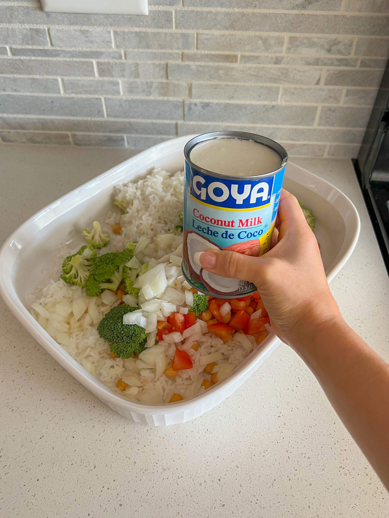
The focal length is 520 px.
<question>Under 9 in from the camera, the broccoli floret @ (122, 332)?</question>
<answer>no</answer>
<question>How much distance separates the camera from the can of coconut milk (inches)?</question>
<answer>approx. 14.7 in</answer>
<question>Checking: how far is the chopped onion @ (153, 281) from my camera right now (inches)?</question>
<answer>approx. 19.1 in</answer>
